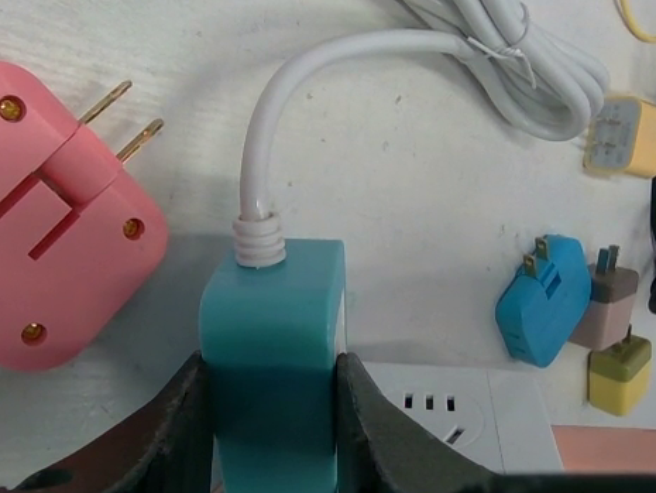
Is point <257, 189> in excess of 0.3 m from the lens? Nope.
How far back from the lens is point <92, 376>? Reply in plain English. Looking through the camera, point <92, 376> is about 15.8 cm away.
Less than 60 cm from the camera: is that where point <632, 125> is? Yep.
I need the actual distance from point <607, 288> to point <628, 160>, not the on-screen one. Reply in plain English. Going straight from point <607, 288> to point <628, 160> covers 7.4 cm.
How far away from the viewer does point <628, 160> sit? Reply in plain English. The z-distance from the camera to point <628, 160> is 30.6 cm.
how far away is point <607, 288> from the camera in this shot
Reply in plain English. The range from the camera to point <607, 288> is 32.2 cm.
